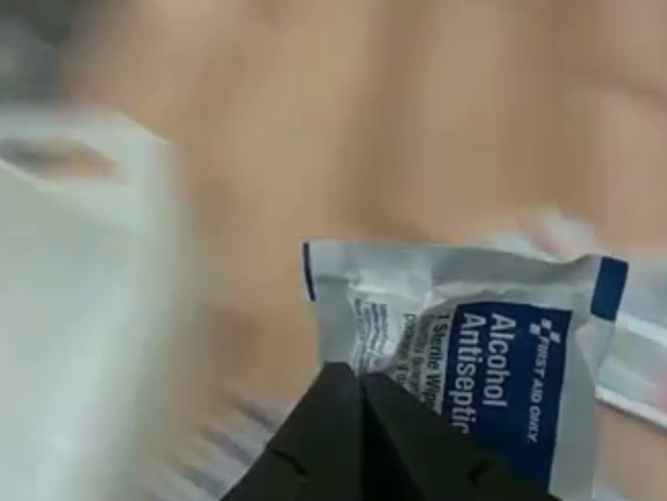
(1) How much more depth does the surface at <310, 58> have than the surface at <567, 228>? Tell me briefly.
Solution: by 0.082 m
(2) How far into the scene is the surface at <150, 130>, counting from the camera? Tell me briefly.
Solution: Looks like 0.348 m.
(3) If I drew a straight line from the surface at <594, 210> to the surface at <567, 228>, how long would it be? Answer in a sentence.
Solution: That's roughly 0.013 m.
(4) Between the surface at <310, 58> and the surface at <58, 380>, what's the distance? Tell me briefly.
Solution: About 0.199 m.
